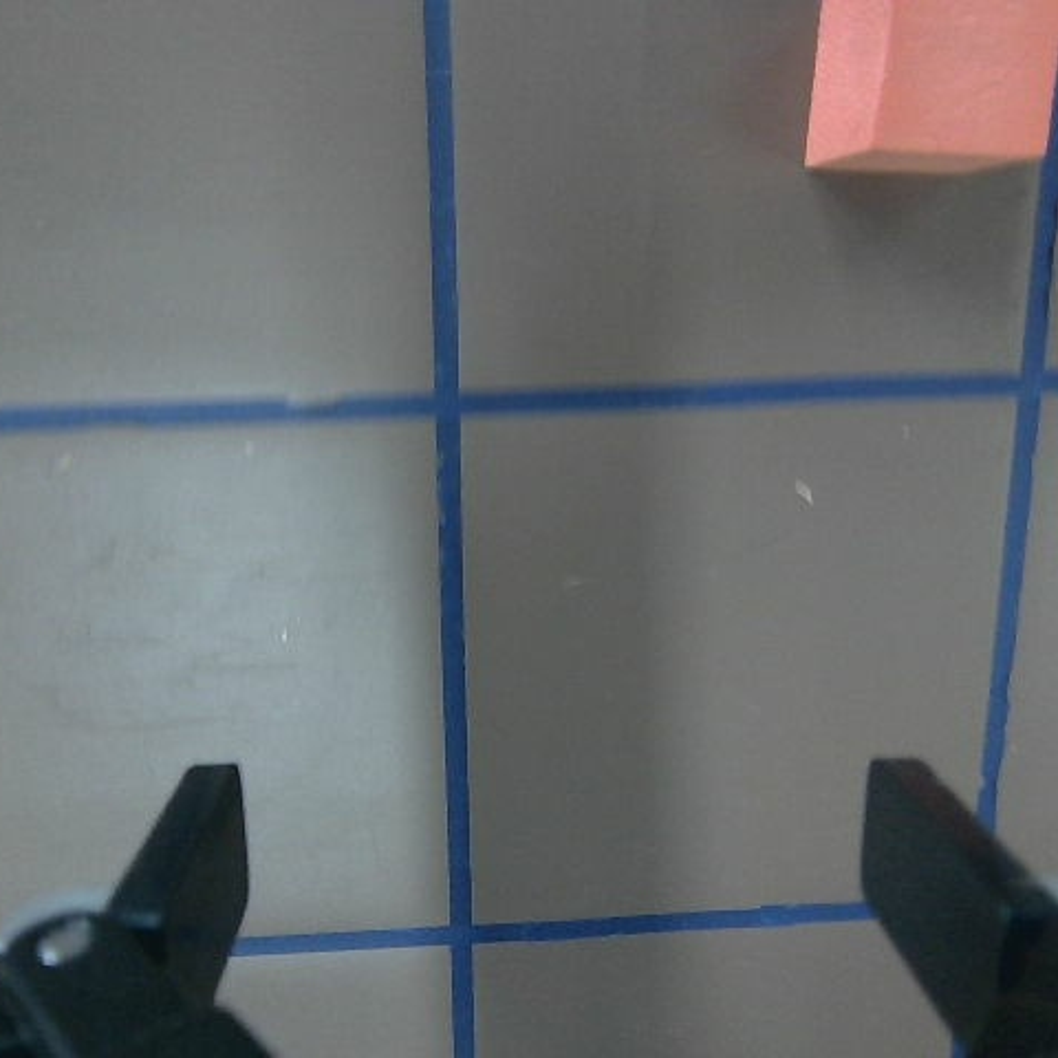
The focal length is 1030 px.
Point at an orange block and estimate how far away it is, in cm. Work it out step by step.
Location: (929, 87)
Endpoints: (814, 87), (1052, 87)
Span in pixels = 1052 - 814 = 238 px
Physical span ≈ 7.6 cm
Depth = focal length · physical span / span in pixels = 1030 · 7.6 / 238 = 32.9 cm
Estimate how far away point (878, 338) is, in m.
0.396
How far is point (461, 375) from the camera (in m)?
0.392
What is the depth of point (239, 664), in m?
0.416
